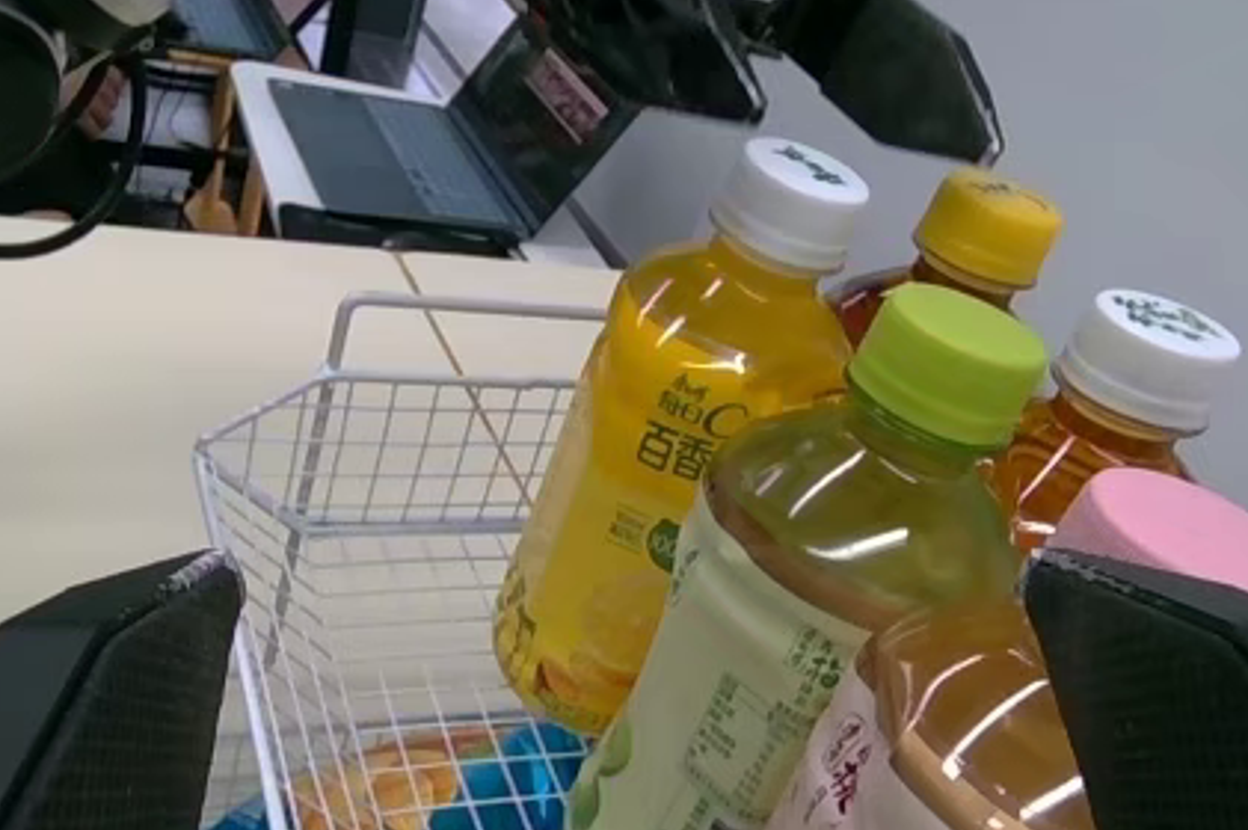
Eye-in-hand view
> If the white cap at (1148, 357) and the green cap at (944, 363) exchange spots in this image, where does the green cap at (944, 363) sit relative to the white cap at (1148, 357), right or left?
right
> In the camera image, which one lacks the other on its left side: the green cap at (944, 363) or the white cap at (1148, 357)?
the green cap
